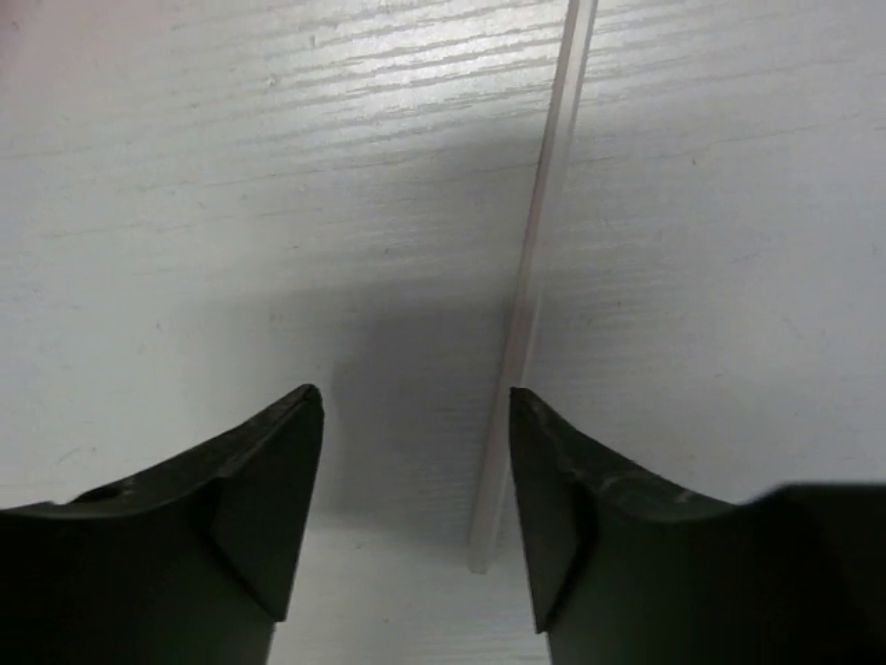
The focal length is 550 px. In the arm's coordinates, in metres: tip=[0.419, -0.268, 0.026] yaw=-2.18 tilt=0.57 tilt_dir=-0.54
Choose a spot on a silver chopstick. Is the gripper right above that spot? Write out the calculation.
Silver chopstick: pixel (532, 277)
Where the gripper would land: (417, 379)
Offset right in the picture ≈ 0.032 m
Offset up in the picture ≈ 0.032 m
Picture right, in the arm's axes = (cos(yaw), sin(yaw)) = (cos(-2.18), sin(-2.18)) = (-0.572, -0.820)
Picture up, in the arm's axes = (-sin(yaw), cos(yaw)) = (0.820, -0.572)
Move = offset right · picture right + offset up · picture up = 0.032 · (-0.572, -0.820) + 0.032 · (0.820, -0.572) = (0.008, -0.045) m
Target = tip + move = (0.419, -0.268) + (0.008, -0.045) = (0.427, -0.313) m
Length of the move = √(0.008² + (-0.045)²) = 0.046 m
Lined up (within 0.02 m)? 0.046 ≥ 0.02, so no
